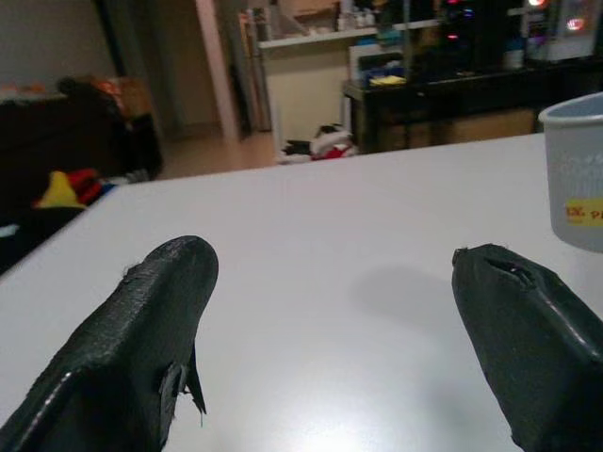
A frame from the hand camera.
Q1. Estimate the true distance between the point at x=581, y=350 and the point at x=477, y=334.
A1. 2.9 cm

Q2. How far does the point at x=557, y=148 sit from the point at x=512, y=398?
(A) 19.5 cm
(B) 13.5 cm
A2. A

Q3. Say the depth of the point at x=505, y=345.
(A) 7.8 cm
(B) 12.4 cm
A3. A

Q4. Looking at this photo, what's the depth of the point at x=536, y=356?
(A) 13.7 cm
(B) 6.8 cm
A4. B

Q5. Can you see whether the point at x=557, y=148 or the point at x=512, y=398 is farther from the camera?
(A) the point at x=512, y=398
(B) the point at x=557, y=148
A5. B

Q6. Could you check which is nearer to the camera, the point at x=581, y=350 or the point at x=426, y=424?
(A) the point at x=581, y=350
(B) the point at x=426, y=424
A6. A

